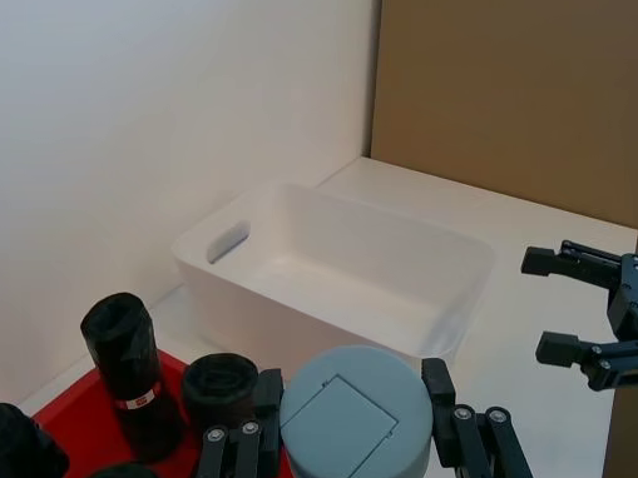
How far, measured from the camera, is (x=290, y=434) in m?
0.164

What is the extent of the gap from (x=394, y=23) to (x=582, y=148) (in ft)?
1.203

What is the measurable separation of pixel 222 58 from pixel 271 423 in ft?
1.623

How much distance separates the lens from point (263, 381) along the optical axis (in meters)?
0.177

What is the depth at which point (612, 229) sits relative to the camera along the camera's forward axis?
75.5 centimetres

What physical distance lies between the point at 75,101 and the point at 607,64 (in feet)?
2.228

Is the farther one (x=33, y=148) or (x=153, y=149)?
(x=153, y=149)

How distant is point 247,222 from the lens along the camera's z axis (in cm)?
60.9

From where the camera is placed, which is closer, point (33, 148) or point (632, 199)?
point (33, 148)

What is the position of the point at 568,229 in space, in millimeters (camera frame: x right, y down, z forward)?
(388, -15, 756)

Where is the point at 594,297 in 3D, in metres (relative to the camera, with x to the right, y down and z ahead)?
(0.355, 0.075, 0.625)

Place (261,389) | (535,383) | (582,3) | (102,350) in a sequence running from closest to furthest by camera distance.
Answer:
(261,389) → (102,350) → (535,383) → (582,3)

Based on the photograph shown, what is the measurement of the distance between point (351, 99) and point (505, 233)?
350 mm

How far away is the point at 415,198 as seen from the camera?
831 millimetres

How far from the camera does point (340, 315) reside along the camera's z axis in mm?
590

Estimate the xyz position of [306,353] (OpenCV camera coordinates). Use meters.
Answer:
(-0.011, 0.104, 0.455)

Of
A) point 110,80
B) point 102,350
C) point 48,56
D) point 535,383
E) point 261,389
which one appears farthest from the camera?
point 535,383

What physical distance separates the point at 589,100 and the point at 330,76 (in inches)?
15.46

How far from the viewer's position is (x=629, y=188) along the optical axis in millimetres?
732

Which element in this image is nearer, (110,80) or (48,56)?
(48,56)

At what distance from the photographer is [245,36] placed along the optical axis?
59.0cm

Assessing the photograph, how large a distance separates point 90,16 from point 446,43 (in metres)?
0.557

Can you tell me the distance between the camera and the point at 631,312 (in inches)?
10.65
